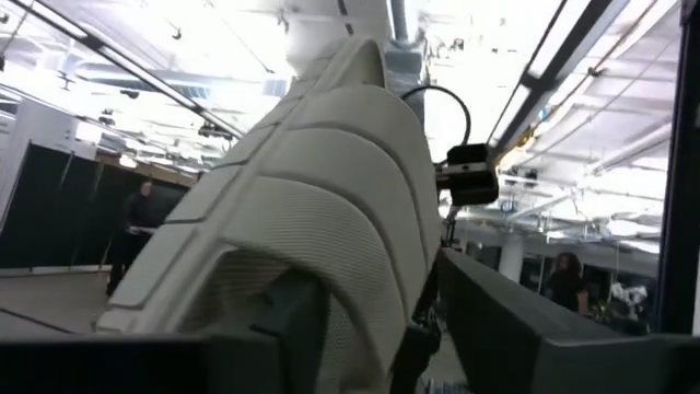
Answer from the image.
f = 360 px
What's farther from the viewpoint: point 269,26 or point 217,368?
Point 269,26
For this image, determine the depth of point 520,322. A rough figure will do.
63 mm
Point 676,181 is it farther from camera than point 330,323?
Yes
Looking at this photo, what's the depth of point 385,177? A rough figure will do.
106 mm
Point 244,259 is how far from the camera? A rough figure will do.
90 mm
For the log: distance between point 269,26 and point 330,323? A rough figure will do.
3841 mm
